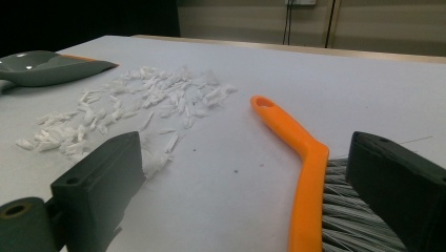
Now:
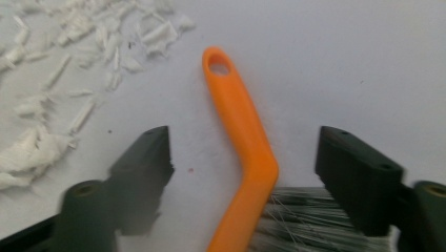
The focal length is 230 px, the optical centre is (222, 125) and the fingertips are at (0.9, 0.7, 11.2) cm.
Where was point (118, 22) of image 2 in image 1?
[183, 91]
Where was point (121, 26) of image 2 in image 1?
[185, 94]
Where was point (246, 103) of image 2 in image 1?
[291, 121]
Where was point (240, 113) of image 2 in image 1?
[288, 126]
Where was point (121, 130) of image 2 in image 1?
[202, 149]
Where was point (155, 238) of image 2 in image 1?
[249, 207]
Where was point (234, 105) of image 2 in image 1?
[282, 123]
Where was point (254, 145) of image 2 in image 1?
[305, 141]
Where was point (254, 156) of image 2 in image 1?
[308, 147]
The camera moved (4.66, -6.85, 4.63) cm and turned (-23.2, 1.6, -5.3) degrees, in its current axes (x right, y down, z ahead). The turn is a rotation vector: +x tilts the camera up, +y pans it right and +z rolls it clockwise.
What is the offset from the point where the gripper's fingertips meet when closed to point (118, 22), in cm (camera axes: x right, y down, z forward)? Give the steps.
Match in image 1: (183, 91)
Lens distortion: small
With the camera's turn undone = (183, 91) rotated by (23.2, -1.6, 5.3) degrees = (178, -22)
Disparity in x = 178 - 118 = 60 px
Pixels from centre = 178 - 222 = -44 px
Depth = (focal length · move right - pixels from centre · move ahead) / disparity = (230 · 4.66 - (-44) · 4.63) / 60 = (1071.8 - (-203.72)) / 60 = 1275.52 / 60 = 21.3 cm
Right of the camera ≈ -9.7 cm
Down from the camera ≈ -9.6 cm
Offset = (right, down, depth) - fingertips = (-9.7, -9.6, 21.3) - (0.9, 0.7, 11.2) = (-10.6, -10.3, 10.1) cm
Is that point where the fingertips would close? no
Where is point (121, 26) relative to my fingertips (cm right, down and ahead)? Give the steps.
Match in image 1: (185, 94)
Lens distortion: small
With the camera's turn undone = (185, 94) rotated by (23.2, -1.6, 5.3) degrees = (180, -17)
Disparity in x = 180 - 121 = 59 px
Pixels from centre = 180 - 222 = -42 px
Depth = (focal length · move right - pixels from centre · move ahead) / disparity = (230 · 4.66 - (-42) · 4.63) / 59 = (1071.8 - (-194.46)) / 59 = 1266.26 / 59 = 21.5 cm
Right of the camera = (x - centre x) · depth / focal length = (121 - 222) · 21.5 / 230 = -9.4 cm
Down from the camera = (y - centre y) · depth / focal length = (26 - 125) · 21.5 / 230 = -9.3 cm
Offset = (right, down, depth) - fingertips = (-9.4, -9.3, 21.5) - (0.9, 0.7, 11.2) = (-10.3, -10.0, 10.3) cm
Is that point where the fingertips would close? no
